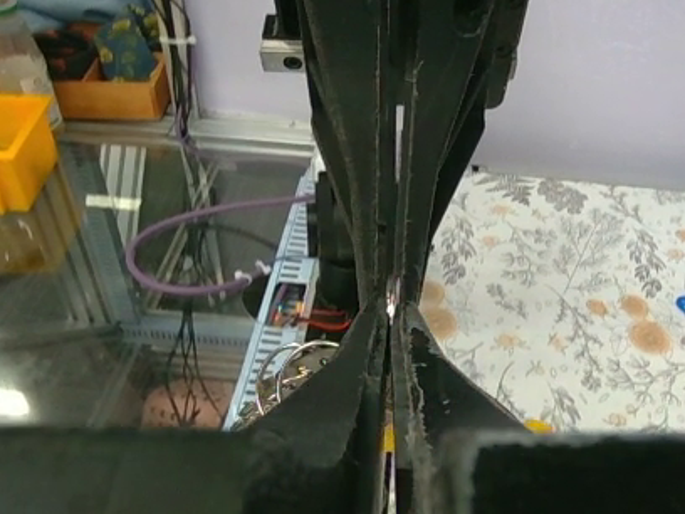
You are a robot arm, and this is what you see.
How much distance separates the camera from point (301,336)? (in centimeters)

60.0 centimeters

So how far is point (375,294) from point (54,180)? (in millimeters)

696 millimeters

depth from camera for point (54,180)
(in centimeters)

76.6 centimeters

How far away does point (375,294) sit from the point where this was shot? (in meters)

0.162 meters

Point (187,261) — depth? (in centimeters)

67.4 centimeters

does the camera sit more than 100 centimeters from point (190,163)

no

